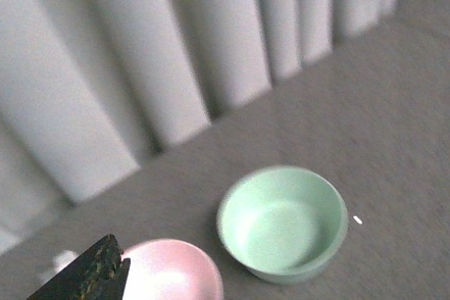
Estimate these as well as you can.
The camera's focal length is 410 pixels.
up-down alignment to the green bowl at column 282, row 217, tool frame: Down: 21.0 cm.
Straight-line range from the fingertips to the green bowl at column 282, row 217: 34.4 cm.
